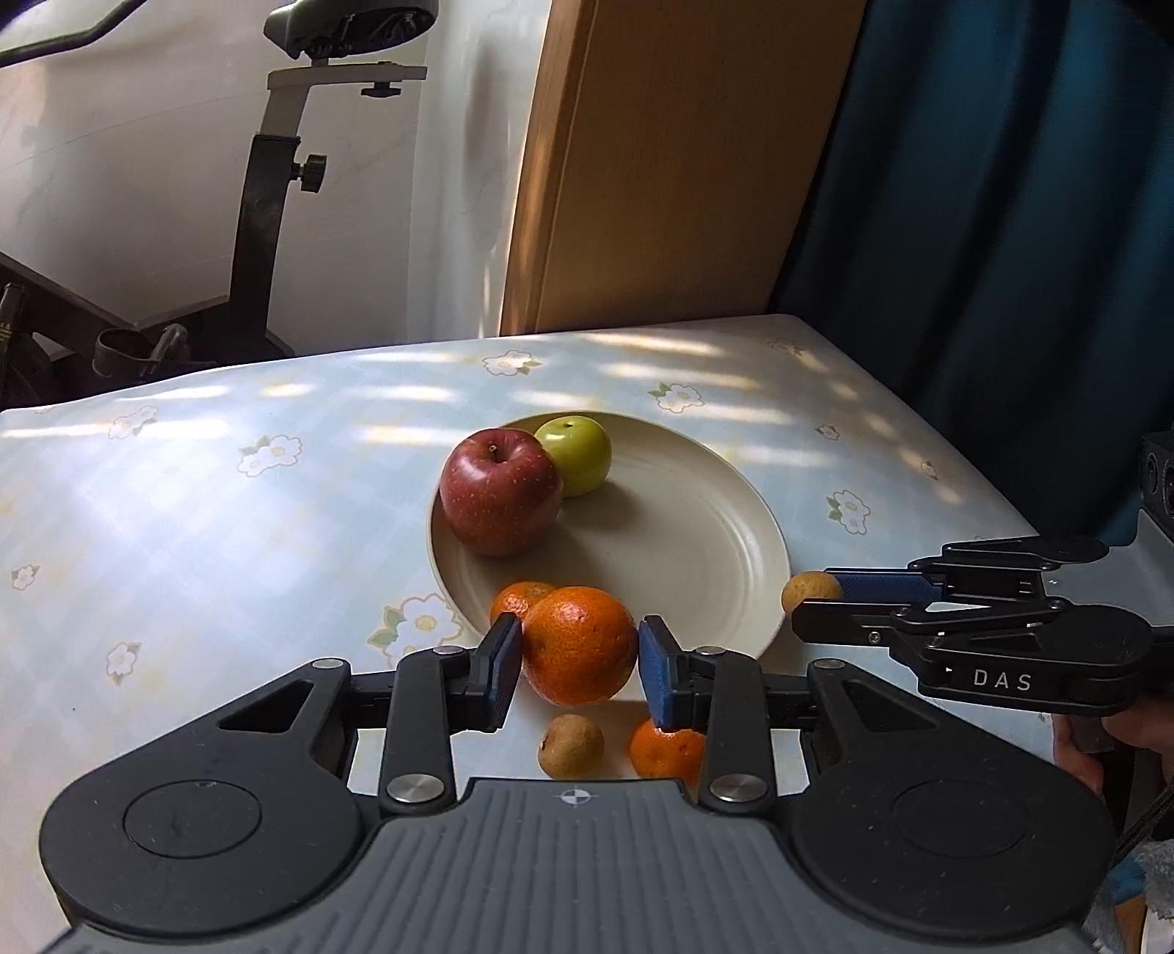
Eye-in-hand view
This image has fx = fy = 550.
how far is the green apple from the camera along each axis (x right, y down, z forward)? give three numbers in millimeters.
(0, -31, 310)
